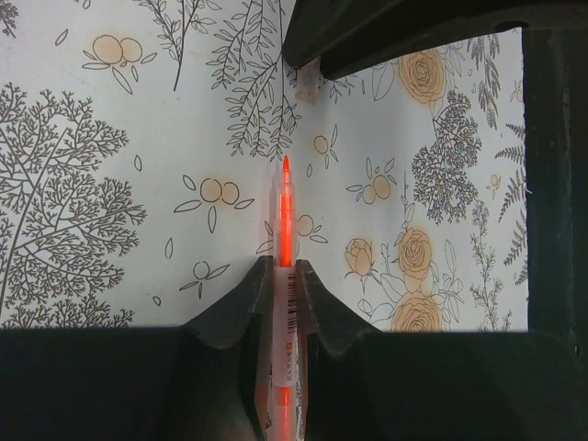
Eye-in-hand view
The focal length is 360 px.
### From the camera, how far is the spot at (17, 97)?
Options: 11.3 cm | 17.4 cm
11.3 cm

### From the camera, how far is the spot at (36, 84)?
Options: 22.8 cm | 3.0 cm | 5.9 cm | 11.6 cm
11.6 cm

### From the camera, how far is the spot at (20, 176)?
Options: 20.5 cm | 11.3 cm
11.3 cm

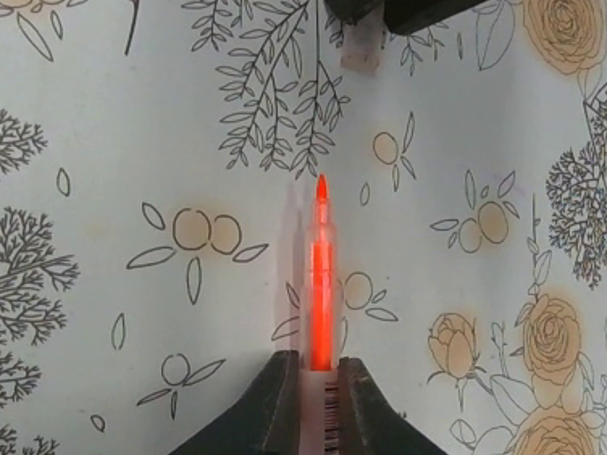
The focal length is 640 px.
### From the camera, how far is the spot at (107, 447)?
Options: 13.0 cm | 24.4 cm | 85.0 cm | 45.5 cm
13.0 cm

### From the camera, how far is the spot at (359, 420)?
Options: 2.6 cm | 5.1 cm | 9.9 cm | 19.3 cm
9.9 cm

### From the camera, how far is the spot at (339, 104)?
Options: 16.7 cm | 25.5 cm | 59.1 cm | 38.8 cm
16.7 cm

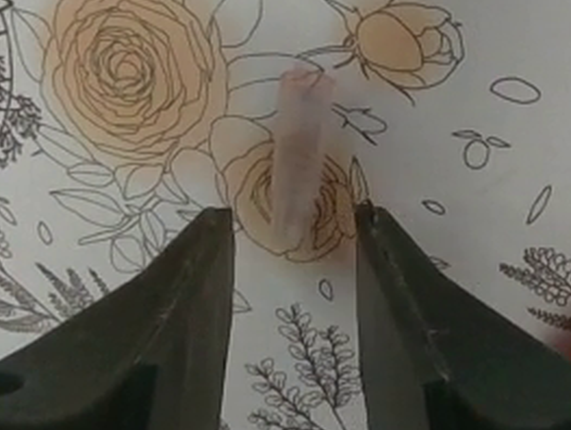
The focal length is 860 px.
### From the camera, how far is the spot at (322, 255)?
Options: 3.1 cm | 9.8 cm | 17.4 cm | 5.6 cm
17.4 cm

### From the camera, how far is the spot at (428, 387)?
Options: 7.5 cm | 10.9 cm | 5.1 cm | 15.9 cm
7.5 cm

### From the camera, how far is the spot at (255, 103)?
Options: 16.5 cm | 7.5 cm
16.5 cm

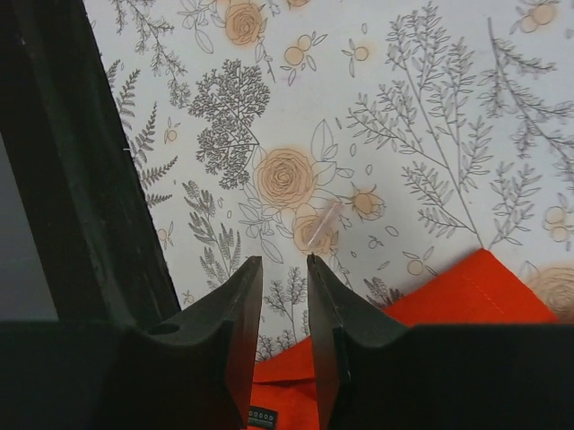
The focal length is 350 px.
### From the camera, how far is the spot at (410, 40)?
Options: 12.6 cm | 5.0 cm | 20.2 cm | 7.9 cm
20.2 cm

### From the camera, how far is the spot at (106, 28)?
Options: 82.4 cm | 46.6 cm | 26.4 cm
26.4 cm

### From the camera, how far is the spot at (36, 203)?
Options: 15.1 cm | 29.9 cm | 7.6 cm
29.9 cm

